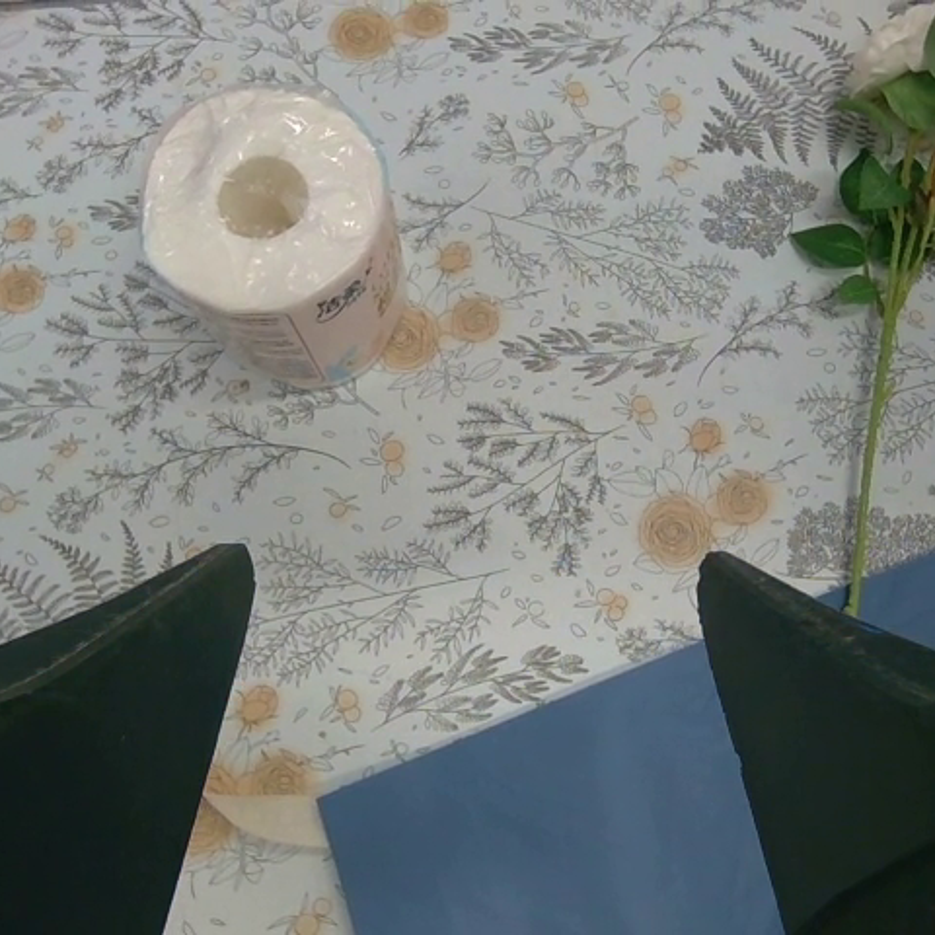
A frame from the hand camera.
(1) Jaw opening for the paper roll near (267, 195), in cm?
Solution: 10.4
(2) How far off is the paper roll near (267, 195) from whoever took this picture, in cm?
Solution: 33.4
